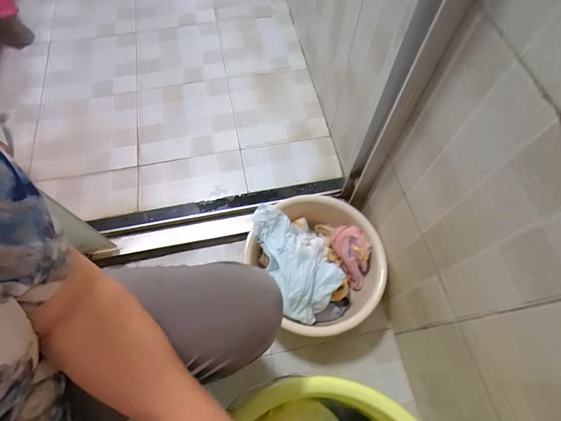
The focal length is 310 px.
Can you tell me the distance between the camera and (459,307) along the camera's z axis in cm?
48.9

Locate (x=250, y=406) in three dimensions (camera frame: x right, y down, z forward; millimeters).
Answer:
(-40, 260, 418)

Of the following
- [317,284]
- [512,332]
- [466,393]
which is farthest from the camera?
[317,284]

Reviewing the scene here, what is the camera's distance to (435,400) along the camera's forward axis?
674 millimetres

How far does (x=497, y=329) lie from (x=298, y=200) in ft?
1.535

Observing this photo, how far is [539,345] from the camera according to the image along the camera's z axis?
35.3 cm

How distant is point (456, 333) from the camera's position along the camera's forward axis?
0.499 meters

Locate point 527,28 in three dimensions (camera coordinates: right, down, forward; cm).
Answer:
(23.9, -17.6, 30.3)

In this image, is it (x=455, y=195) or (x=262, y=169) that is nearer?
(x=455, y=195)

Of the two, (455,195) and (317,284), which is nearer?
(455,195)

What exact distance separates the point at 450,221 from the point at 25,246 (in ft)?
1.670

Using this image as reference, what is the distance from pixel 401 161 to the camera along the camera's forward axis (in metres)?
0.599

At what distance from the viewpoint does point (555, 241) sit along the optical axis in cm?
31.1

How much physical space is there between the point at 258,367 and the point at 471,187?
0.578 metres

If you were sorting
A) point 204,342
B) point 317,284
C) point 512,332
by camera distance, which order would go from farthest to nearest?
point 317,284 → point 512,332 → point 204,342

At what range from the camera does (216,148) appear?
0.931 metres

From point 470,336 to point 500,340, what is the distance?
0.190 ft

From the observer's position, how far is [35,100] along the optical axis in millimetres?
987

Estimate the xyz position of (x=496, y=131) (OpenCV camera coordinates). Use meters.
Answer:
(0.252, -0.092, 0.367)

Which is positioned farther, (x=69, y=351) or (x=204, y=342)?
(x=204, y=342)

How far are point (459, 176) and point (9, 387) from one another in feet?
1.697

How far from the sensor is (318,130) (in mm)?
971

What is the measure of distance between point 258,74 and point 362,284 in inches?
29.45
